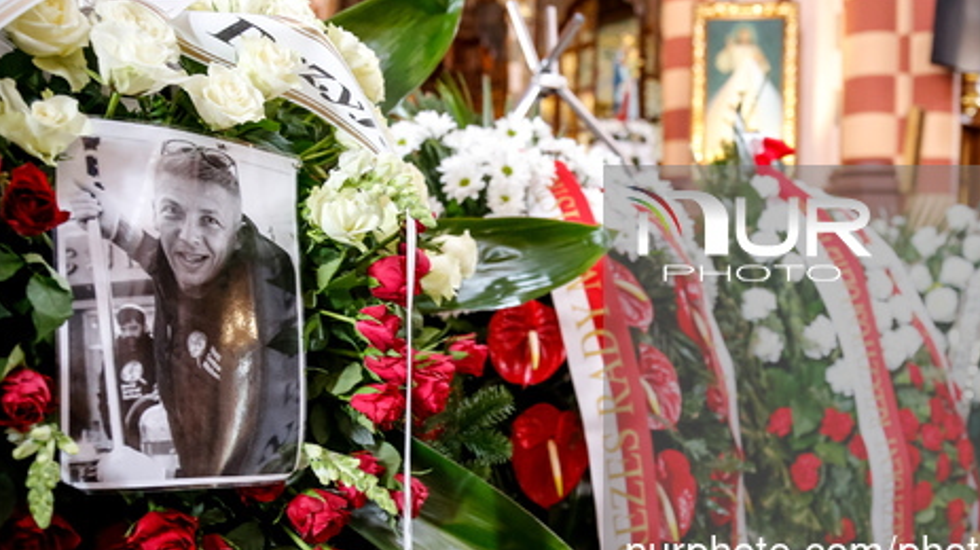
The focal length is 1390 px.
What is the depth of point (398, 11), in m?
1.321
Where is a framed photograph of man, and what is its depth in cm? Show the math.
Location: (180, 312)
Opposite edges: (168, 130), (189, 485)
Size in the image = √((189 − 168)² + (485 − 130)²) = 356 px
Actual size ≈ 28.3 cm
Distance from the camera = focal length × actual size / size in the image = 1390 × 28.3 / 356 = 110.5 cm
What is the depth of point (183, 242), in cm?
110.2
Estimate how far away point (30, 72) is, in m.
1.090
